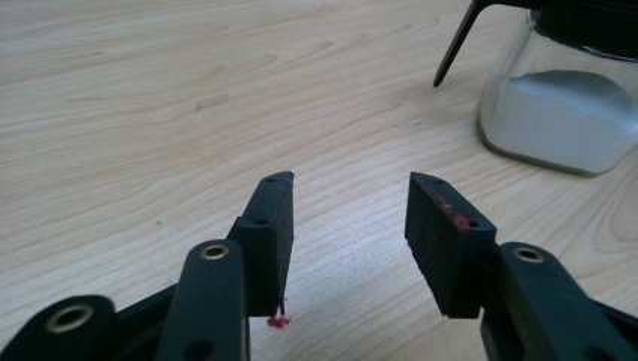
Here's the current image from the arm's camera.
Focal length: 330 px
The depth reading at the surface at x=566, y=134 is 6.4 in.
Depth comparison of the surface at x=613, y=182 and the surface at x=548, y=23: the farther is the surface at x=613, y=182.
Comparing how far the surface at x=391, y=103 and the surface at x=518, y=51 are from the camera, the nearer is the surface at x=518, y=51.
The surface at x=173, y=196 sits 6.3 in from the camera.
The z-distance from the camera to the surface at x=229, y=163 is 6.9 in.
